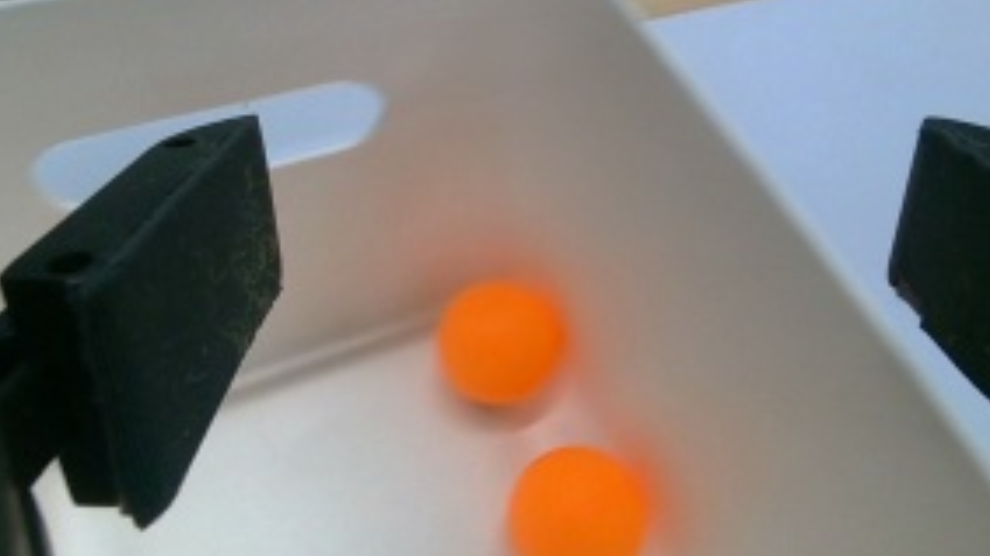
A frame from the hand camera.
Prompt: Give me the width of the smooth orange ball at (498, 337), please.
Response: about 3.9 centimetres

